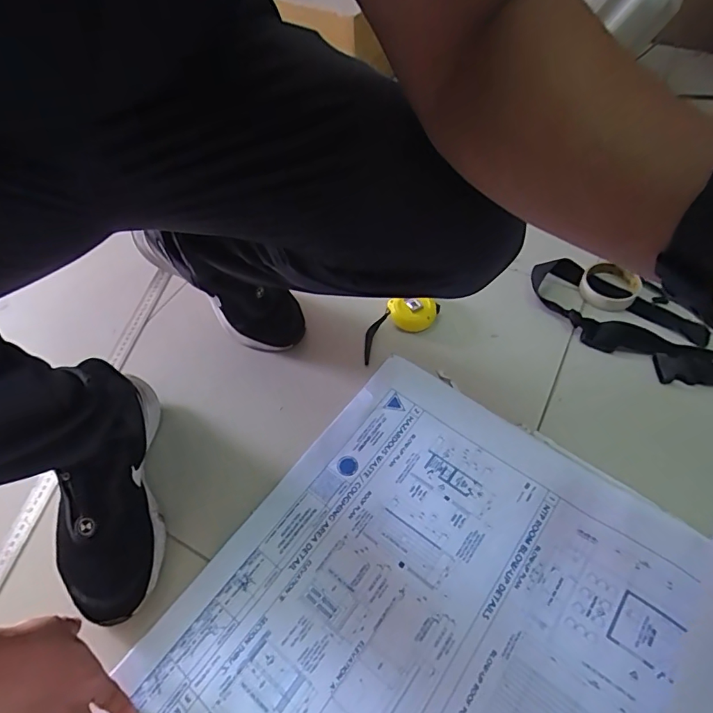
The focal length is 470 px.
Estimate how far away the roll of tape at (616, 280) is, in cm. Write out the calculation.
Endpoints: (582, 275), (636, 298)
Physical size ≈ 9.0 cm
Apparent size = √((636 − 582)² + (298 − 275)²) = 59 px
Depth = focal length × physical size / apparent size = 470 × 9.0 / 59 = 71.7 cm
